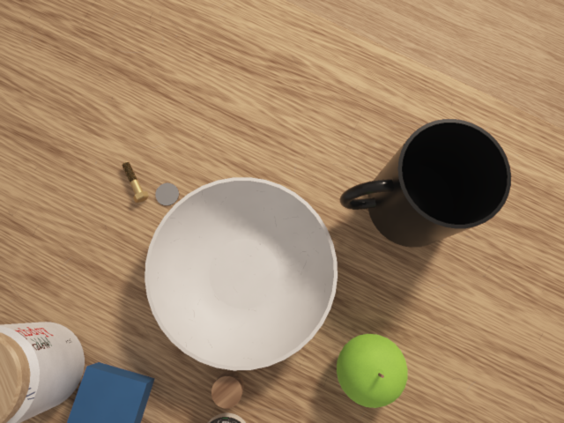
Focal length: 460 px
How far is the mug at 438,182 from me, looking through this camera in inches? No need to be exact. The range from the camera to the mug at 438,182 is 18in.
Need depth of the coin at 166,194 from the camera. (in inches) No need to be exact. The coin at 166,194 is at a depth of 17in.
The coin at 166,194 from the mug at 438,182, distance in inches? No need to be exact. The direct distance between the coin at 166,194 and the mug at 438,182 works out to 11in.
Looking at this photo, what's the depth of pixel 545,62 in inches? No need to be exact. The distance between the lens and pixel 545,62 is 48in.
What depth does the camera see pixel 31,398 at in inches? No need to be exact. Measured from the camera, pixel 31,398 is 13in away.
